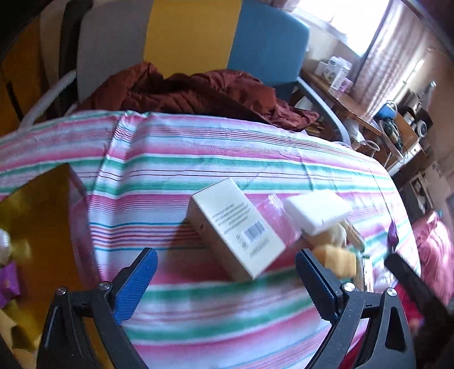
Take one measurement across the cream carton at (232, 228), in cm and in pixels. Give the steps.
Actual size ≈ 9.8 cm
Endpoints: (201, 189), (265, 269)
Size in the image = √((265 - 201)² + (269 - 189)²) = 102 px
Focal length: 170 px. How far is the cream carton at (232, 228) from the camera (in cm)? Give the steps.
Distance = focal length · actual size / size in the image = 170 · 9.8 / 102 = 16.3 cm
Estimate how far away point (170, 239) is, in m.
0.189
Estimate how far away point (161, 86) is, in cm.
36.3
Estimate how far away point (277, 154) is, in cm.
31.4
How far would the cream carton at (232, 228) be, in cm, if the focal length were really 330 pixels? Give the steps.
Distance = focal length · actual size / size in the image = 330 · 9.8 / 102 = 31.7 cm
